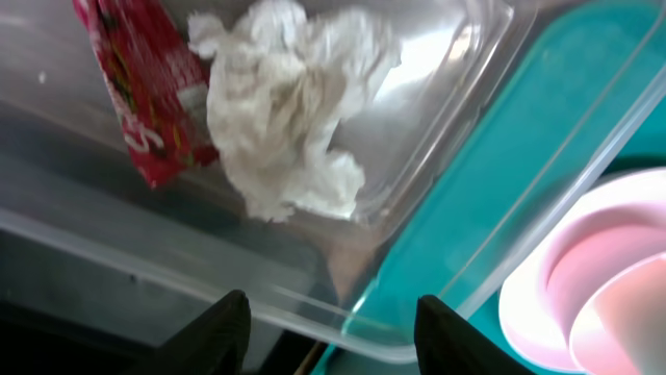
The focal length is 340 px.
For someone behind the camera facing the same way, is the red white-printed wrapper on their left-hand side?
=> Yes.
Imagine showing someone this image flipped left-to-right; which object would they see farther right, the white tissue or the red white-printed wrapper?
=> The red white-printed wrapper.
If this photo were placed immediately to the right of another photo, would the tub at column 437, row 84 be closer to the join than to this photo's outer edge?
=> No.
